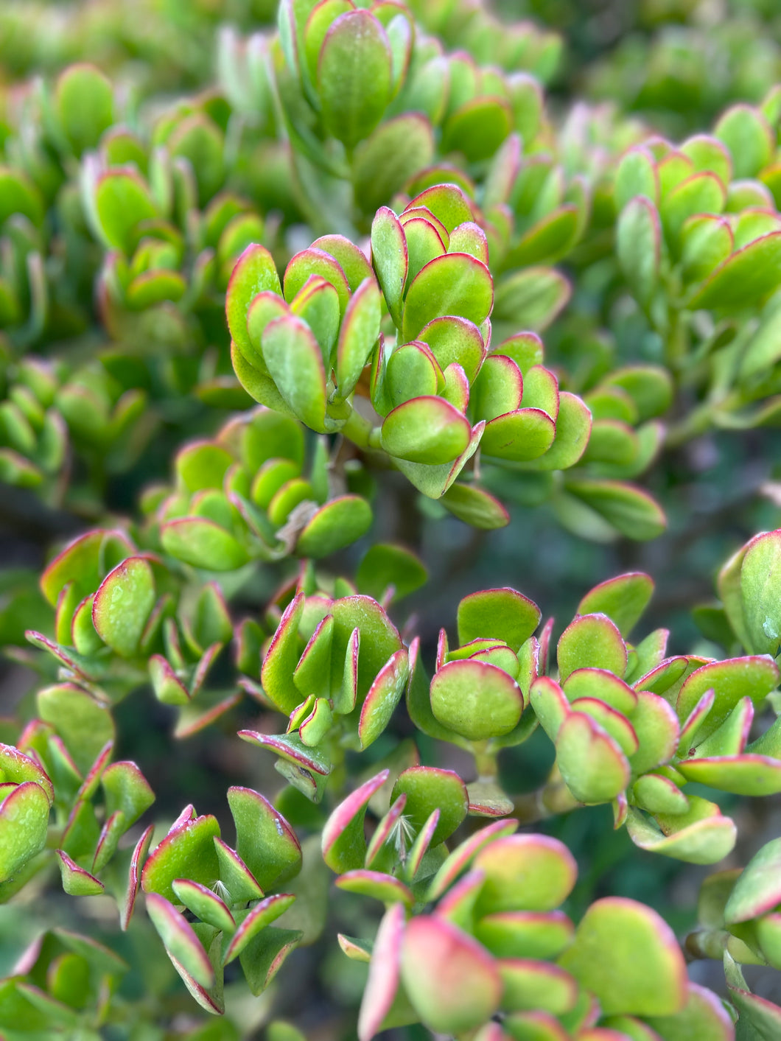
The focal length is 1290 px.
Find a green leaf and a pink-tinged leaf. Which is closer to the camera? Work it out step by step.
Green leaf: pixel (354, 76), depth ≈ 42.8 cm
Pink-tinged leaf: pixel (628, 959), depth ≈ 31.9 cm
Depths: 31.9 < 42.8
Answer: pink-tinged leaf
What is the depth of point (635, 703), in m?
0.347
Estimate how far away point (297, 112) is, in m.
0.459
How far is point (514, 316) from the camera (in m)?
0.469
